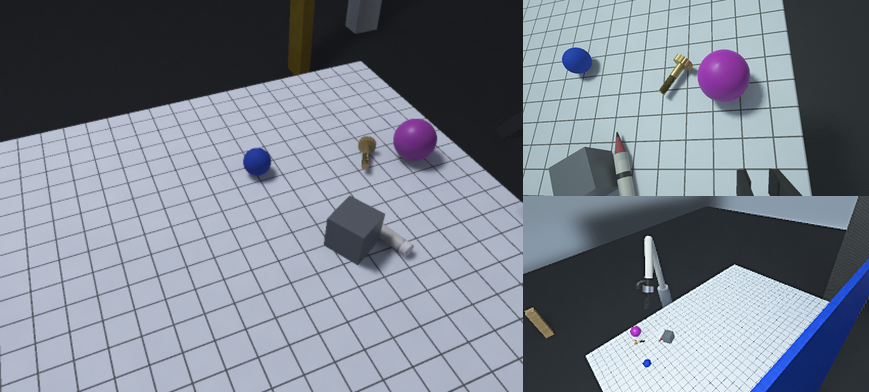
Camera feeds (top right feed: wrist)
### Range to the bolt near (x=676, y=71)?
About 30.4 cm.

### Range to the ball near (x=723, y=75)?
About 23.6 cm.

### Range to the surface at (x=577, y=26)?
About 42.0 cm.

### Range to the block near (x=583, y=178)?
About 25.0 cm.

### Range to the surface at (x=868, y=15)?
About 116.8 cm.

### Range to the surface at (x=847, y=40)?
About 115.2 cm.

